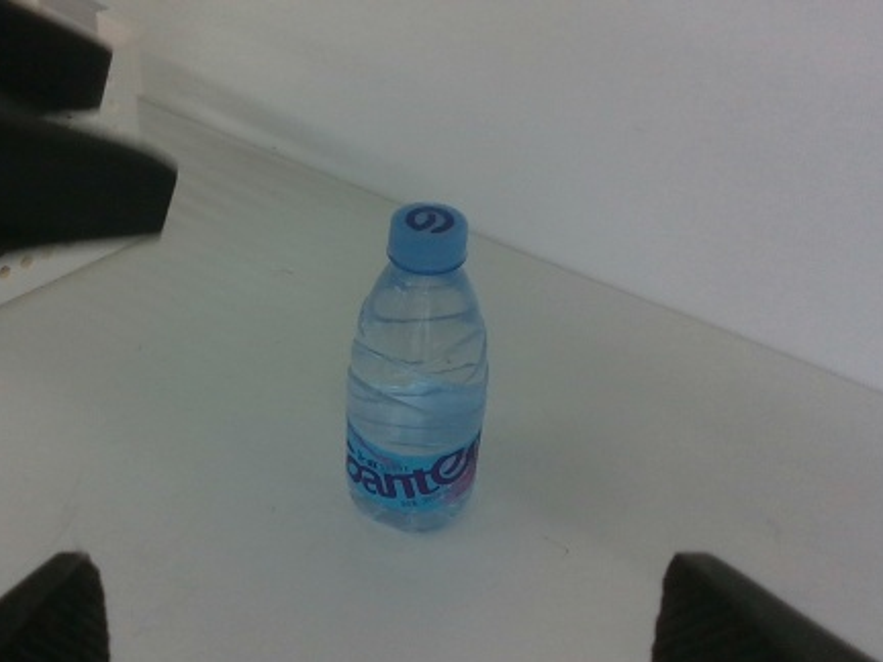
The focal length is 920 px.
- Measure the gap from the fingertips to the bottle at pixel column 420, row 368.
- The bottle at pixel column 420, row 368 is 0.254 m away.
